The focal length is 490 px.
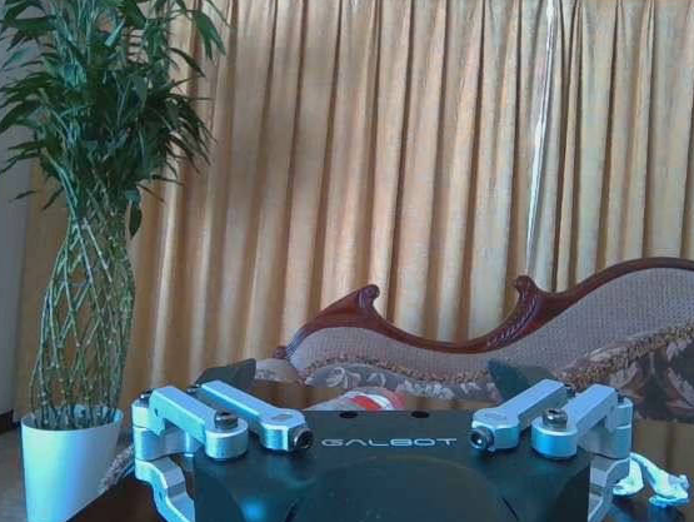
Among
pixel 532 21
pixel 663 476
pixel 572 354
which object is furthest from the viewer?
pixel 532 21

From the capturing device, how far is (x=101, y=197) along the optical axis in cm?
173.9

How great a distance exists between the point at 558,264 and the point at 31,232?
8.478 ft

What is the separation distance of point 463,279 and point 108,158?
1.58 m

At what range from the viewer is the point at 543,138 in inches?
89.02

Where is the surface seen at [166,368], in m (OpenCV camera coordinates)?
(-0.875, 0.522, 2.387)

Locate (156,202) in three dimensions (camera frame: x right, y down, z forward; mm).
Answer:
(-935, -290, 2408)

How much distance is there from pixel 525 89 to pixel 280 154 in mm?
1198

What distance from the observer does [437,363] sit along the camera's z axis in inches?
66.17

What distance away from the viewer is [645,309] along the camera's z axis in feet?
5.45

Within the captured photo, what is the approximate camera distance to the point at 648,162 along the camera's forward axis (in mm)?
2264

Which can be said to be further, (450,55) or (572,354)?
(450,55)

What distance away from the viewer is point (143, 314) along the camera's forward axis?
2.39 metres

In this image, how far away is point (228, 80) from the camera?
239.9 cm

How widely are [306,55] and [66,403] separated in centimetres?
181.8

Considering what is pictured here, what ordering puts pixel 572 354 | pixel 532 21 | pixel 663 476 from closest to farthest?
pixel 663 476 → pixel 572 354 → pixel 532 21

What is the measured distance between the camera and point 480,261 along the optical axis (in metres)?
2.28

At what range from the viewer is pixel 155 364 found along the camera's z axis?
93.74 inches

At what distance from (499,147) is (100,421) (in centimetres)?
200.8

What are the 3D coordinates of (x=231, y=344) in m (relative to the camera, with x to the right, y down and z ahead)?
(-0.564, 0.410, 2.413)

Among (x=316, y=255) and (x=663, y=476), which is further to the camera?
(x=316, y=255)

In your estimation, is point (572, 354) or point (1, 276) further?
point (1, 276)

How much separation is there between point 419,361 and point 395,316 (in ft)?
2.04
